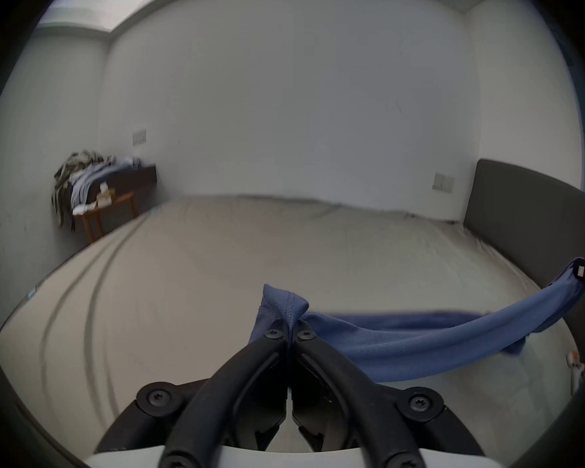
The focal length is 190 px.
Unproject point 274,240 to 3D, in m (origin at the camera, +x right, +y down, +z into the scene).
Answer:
(-0.061, 0.023, 0.629)

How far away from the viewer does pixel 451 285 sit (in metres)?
0.420

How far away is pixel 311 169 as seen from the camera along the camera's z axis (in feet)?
3.367

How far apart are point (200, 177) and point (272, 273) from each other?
3.221 ft

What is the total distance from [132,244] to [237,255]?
0.433 meters

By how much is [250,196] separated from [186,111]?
734 millimetres

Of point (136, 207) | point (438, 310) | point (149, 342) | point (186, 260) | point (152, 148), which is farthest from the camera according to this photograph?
point (152, 148)

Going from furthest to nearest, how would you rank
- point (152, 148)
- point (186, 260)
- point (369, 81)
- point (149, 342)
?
point (152, 148) > point (369, 81) > point (186, 260) > point (149, 342)

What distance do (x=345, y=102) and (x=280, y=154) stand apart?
0.473 m

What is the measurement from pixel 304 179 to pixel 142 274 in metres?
0.909

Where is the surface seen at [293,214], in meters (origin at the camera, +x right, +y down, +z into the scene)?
(0.003, -0.093, 0.875)

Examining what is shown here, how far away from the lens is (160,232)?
0.642 m

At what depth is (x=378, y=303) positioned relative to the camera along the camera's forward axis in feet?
1.242

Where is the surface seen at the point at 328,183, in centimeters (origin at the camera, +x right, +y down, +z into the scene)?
(20.5, -28.8, 104.7)

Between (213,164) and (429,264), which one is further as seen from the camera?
(213,164)

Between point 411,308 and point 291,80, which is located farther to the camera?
point 291,80

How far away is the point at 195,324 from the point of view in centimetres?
29.9

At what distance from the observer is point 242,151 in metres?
1.024

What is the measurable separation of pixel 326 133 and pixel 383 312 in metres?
0.921

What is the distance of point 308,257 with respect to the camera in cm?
54.4

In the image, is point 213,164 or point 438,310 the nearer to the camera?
point 438,310

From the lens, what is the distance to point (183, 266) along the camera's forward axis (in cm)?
45.9

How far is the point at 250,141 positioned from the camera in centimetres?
99.6
